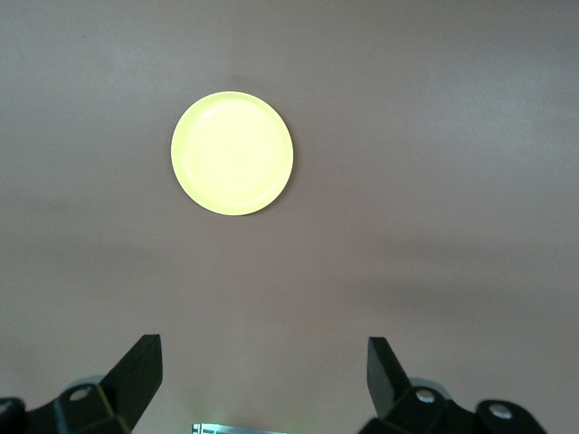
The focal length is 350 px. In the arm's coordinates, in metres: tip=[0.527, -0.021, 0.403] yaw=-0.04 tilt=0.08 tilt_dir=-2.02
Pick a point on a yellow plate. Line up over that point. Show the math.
Yellow plate: at (232, 151)
Where the gripper would land: (290, 208)
Offset right in the picture ≈ -0.089 m
Offset up in the picture ≈ 0.090 m
Picture right, in the arm's axes = (cos(yaw), sin(yaw)) = (cos(-0.04), sin(-0.04)) = (0.999, -0.040)
Picture up, in the arm's axes = (-sin(yaw), cos(yaw)) = (0.040, 0.999)
Move = offset right × picture right + offset up × picture up = -0.089 × (0.999, -0.040) + 0.090 × (0.040, 0.999) = (-0.085, 0.093) m
Target = tip + move = (0.527, -0.021) + (-0.085, 0.093) = (0.442, 0.072) m
Length of the move = √((-0.085)² + 0.093²) = 0.126 m
Lined up before the move (within 0.02 m)? 0.126 ≥ 0.02, so no
